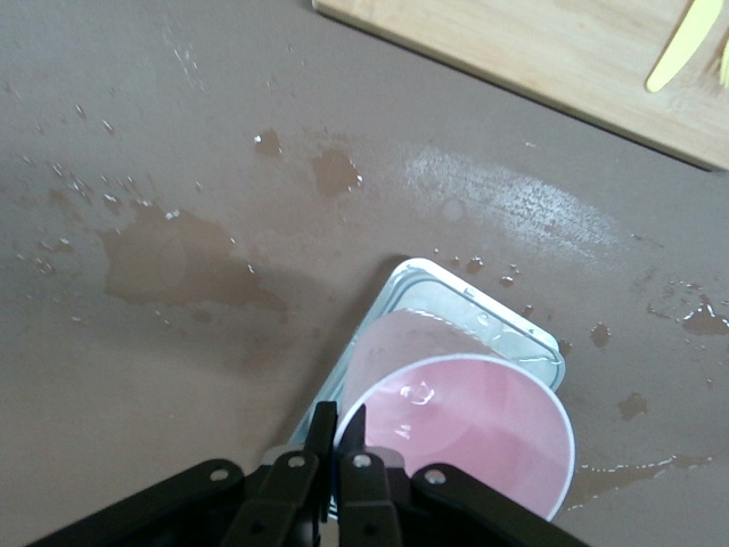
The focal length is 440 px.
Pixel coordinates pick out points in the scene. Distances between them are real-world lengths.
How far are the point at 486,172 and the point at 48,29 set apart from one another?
287mm

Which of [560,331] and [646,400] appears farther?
[646,400]

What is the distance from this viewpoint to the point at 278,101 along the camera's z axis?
0.28m

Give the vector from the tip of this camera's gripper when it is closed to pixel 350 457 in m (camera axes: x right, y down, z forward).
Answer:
(0.005, -0.013, -0.044)

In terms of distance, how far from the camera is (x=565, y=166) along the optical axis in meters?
0.32

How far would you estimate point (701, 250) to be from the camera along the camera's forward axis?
1.156 feet

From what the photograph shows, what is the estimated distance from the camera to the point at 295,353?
321mm

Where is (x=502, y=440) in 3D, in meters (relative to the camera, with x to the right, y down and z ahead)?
(0.057, 0.068, 0.185)

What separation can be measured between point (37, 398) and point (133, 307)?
9.3 centimetres

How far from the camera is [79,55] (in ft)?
0.86

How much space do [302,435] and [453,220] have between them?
0.620 feet

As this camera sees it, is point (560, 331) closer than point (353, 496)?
No

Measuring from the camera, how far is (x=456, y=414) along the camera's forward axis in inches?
8.43

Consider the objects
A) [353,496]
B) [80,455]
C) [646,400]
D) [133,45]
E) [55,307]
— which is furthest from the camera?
[646,400]

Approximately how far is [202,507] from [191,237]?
223mm

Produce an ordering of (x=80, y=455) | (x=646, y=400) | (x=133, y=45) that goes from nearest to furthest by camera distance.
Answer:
(x=133, y=45) → (x=80, y=455) → (x=646, y=400)

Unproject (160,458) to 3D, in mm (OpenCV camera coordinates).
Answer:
(-153, 133, 323)

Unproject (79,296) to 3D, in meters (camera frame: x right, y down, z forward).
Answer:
(-0.192, 0.012, 0.291)

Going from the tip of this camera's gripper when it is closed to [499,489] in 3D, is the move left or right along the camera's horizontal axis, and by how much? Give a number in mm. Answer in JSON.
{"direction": "right", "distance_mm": 61}

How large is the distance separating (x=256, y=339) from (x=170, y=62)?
187 mm

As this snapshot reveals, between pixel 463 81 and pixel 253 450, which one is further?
pixel 253 450

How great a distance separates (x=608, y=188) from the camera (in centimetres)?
33.0

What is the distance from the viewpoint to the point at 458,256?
0.32 m

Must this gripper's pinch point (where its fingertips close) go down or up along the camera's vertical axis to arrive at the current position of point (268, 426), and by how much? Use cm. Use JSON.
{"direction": "down", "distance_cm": 4.9}

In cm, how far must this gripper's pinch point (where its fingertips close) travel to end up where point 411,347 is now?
4.7

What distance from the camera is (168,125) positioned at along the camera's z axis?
278 mm

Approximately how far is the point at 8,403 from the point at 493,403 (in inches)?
12.58
